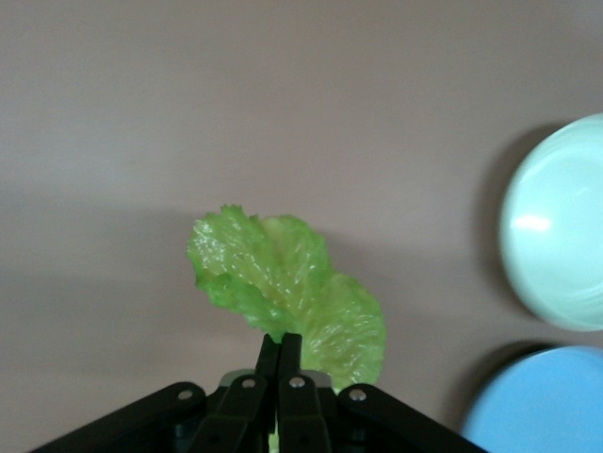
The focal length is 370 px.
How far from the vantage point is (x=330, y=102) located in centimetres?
32.1

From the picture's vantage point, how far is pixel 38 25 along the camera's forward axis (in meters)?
0.28

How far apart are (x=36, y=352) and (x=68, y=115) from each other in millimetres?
193

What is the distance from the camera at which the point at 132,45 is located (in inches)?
11.56

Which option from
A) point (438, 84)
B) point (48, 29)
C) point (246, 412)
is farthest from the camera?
point (438, 84)

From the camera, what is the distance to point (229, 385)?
12.2 centimetres

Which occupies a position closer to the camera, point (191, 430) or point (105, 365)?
point (191, 430)

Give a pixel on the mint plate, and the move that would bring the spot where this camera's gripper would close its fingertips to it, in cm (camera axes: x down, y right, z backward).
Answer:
[558,237], offset (-5.6, 25.9, -19.0)

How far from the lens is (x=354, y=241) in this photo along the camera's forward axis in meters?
0.33

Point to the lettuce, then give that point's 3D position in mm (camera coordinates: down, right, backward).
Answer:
(286, 288), at (26, -8, -162)

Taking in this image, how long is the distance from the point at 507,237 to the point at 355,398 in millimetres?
297

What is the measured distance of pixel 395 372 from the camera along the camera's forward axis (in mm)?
345

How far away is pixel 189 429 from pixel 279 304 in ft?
0.21

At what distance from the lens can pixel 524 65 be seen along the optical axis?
346 millimetres

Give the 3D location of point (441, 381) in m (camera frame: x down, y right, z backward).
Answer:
(0.147, 0.133, -0.353)

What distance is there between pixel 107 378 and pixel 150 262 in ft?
0.34

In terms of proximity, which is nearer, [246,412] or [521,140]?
[246,412]

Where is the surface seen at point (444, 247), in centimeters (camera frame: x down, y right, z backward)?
(1.6, 13.2, -34.5)

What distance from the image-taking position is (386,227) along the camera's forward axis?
1.101ft
